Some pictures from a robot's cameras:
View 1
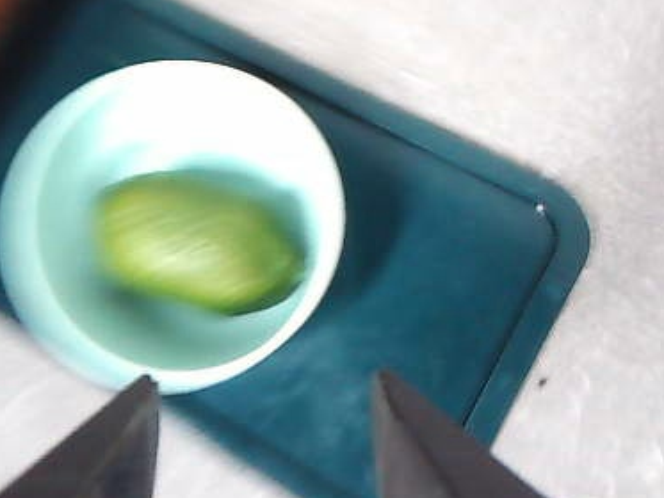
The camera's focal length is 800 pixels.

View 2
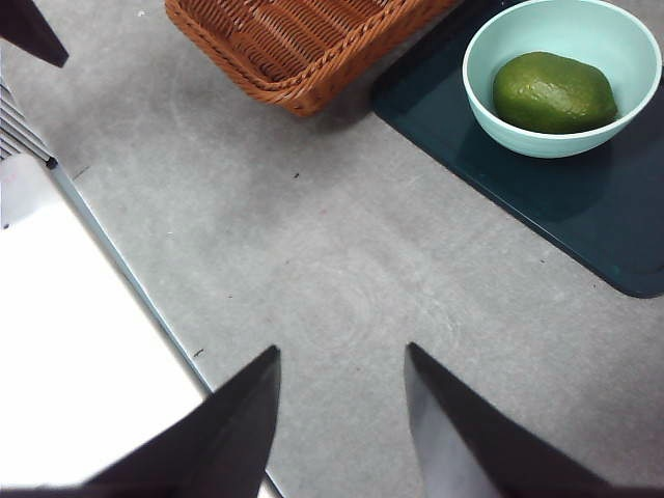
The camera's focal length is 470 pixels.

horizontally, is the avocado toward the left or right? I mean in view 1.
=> left
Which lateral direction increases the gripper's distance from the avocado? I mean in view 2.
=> left
